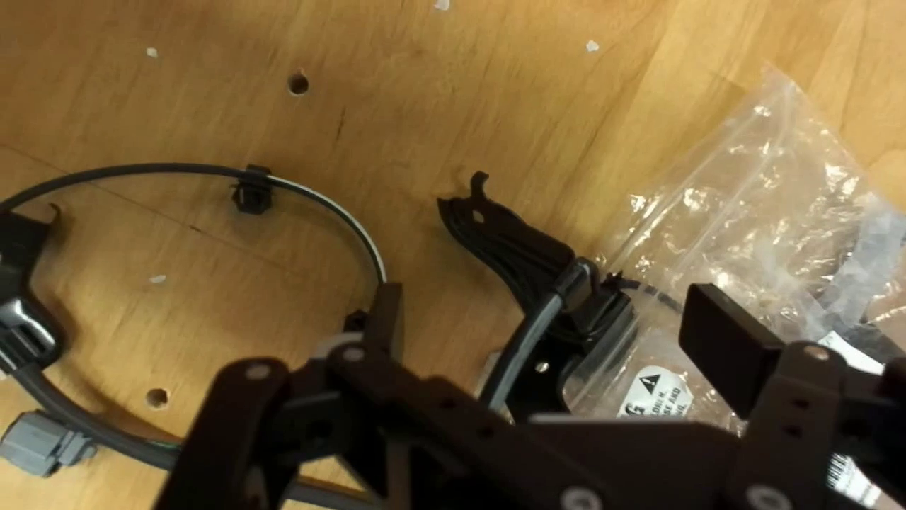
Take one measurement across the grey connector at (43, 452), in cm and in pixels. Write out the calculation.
Actual size ≈ 2.6 cm
Edge pixels: (33, 474), (59, 423)
Size in the image = sqrt((59 - 33)^2 + (474 - 423)^2) = 57 px
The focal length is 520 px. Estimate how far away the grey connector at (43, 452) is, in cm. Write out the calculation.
Distance from the camera = focal length * actual size / size in the image = 520 * 2.6 / 57 = 23.7 cm
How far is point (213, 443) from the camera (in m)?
0.086
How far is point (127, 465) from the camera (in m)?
0.253
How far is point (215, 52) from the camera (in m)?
0.245
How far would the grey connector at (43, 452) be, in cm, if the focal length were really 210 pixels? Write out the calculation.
Distance from the camera = focal length * actual size / size in the image = 210 * 2.6 / 57 = 9.6 cm
